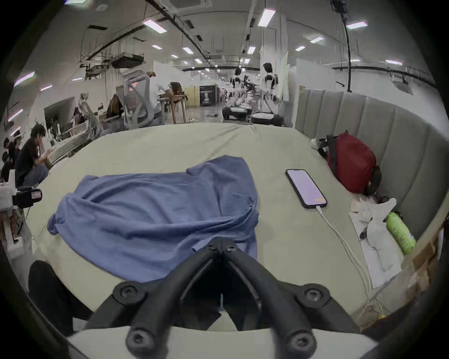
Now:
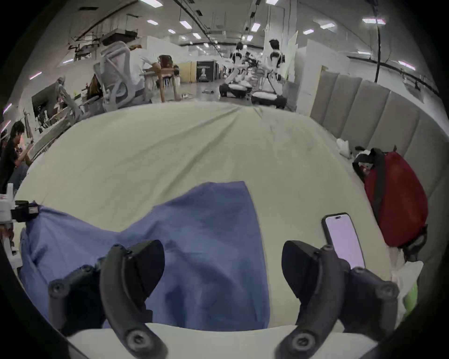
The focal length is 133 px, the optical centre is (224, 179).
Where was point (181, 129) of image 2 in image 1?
[202, 139]
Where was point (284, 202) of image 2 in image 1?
[263, 166]
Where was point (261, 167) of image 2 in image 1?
[251, 153]
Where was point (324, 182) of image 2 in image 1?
[292, 160]
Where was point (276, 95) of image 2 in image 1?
[272, 115]
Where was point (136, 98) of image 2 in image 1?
[155, 120]
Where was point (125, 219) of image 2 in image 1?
[180, 172]
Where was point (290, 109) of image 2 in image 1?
[286, 126]
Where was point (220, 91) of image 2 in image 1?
[223, 114]
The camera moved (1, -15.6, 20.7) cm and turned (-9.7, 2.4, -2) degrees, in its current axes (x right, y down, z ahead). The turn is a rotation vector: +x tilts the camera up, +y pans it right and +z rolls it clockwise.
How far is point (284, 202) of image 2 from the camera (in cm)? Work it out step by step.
In image 1: (263, 166)
Lens distortion: too large to triangulate
Estimated depth ≈ 21.9 cm
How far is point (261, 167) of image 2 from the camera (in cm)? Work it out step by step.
In image 1: (251, 153)
Lens distortion: small
With the camera's turn undone = (251, 153) rotated by (9.7, -2.4, 2) degrees = (248, 130)
Shift in y = 130 - 167 = -37 px
Pixels from centre = 130 - 179 = -49 px
Depth = (focal length × move down - pixels from centre × move ahead) / shift = (133 × (-15.6) - (-49) × 20.7) / (-37) = (-2074.8 - (-1014.3)) / (-37) = -1060.5 / (-37) = 28.7 cm
